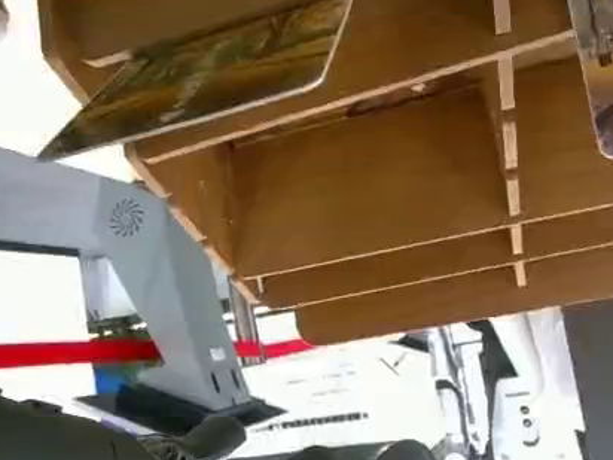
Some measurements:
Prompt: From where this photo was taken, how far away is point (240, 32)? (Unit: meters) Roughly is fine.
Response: Close to 0.15 meters.

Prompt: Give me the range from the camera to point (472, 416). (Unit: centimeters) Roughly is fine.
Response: That's 226 centimeters.

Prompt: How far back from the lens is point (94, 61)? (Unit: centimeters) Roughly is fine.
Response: The depth is 17 centimeters.

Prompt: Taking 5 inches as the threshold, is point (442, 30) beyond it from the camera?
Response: Yes.

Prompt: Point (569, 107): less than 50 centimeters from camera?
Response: Yes.

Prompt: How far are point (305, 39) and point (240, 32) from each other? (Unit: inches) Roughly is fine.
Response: Estimated: 1 inch.

